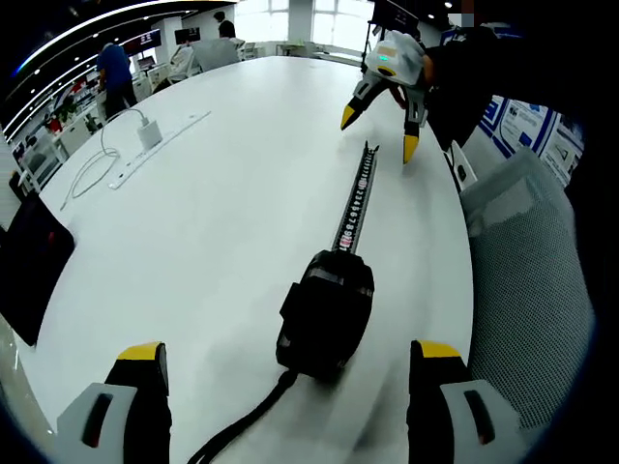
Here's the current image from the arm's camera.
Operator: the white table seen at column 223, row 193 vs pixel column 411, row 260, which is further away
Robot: white table seen at column 223, row 193
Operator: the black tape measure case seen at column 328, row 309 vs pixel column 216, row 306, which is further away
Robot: pixel column 216, row 306
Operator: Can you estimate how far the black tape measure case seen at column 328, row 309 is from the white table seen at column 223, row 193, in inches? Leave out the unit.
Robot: 8.3
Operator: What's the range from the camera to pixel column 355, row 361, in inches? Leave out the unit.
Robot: 6.2
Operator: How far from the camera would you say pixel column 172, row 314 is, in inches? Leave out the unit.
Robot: 6.5
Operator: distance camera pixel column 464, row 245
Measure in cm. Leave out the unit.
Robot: 23.5
